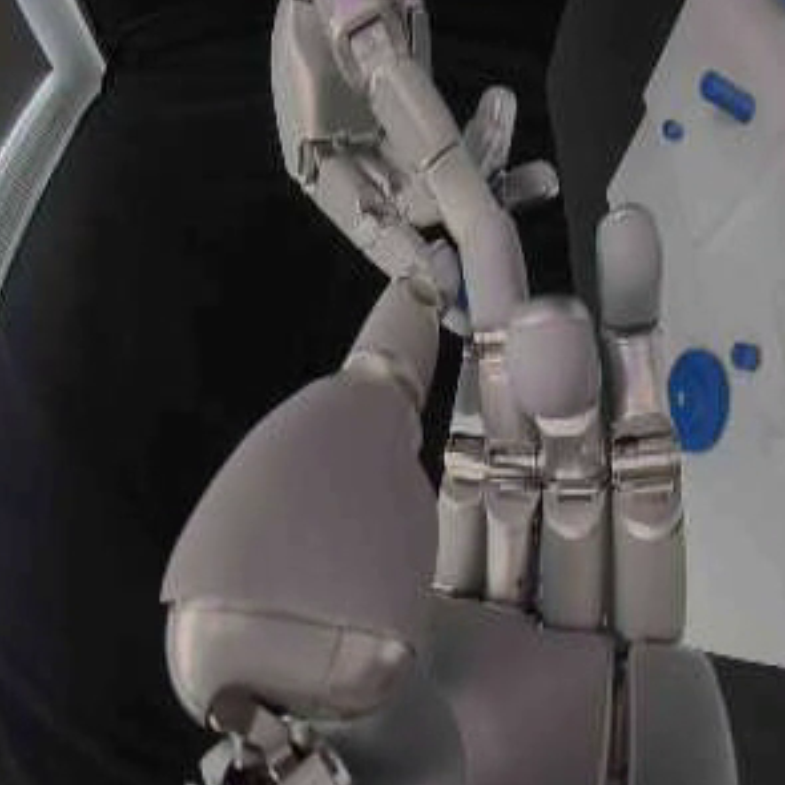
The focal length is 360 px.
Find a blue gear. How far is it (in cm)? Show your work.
Pixel: (698, 400)
Endpoints: (699, 349), (699, 453)
Span in the image = 453 − 349 = 104 px
Physical span ≈ 5.6 cm
Distance from the camera = focal length × physical span / span in the image = 360 × 5.6 / 104 = 19.4 cm
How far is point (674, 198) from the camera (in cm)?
23.6
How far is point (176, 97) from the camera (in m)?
0.754
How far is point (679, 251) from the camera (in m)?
0.236
